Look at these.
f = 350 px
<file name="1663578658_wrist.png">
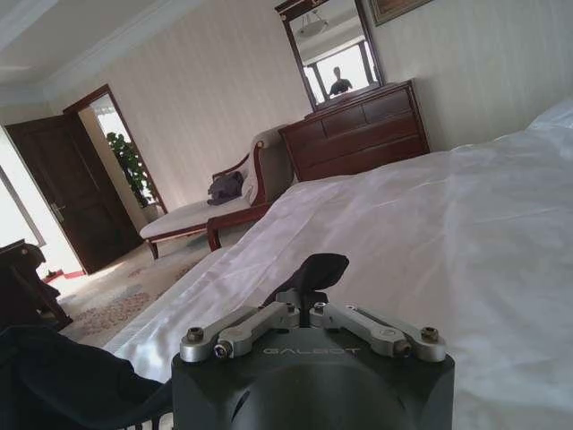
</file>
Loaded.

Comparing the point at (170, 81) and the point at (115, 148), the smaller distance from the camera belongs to the point at (170, 81).
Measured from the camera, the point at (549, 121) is 1.17 m away.
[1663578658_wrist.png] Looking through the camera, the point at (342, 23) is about 3.02 m away.
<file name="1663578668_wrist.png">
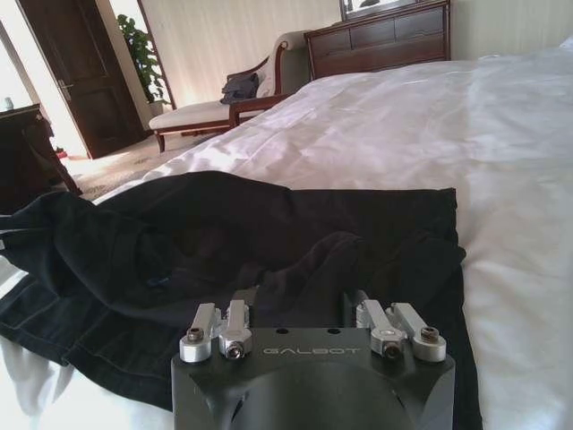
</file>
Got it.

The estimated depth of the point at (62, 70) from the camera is 4.16 m.
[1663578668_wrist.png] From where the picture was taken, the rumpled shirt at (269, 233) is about 0.42 m away.
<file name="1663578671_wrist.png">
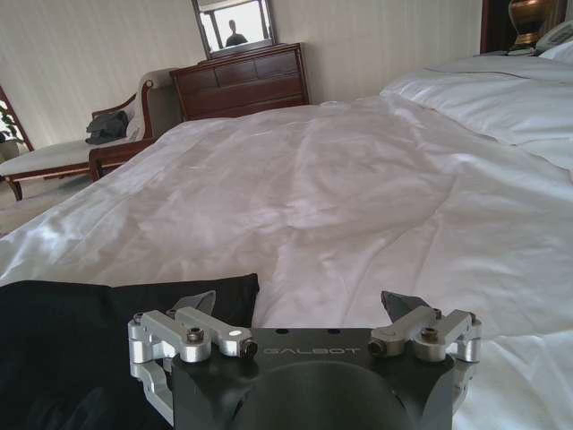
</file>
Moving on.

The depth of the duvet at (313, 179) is 0.72 m.
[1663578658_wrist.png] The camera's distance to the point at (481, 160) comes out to 1.04 m.
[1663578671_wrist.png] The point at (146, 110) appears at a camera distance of 2.97 m.
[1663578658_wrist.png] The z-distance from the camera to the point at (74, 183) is 4.52 m.
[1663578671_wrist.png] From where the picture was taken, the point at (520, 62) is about 1.06 m away.
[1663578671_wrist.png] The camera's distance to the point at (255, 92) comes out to 3.05 m.
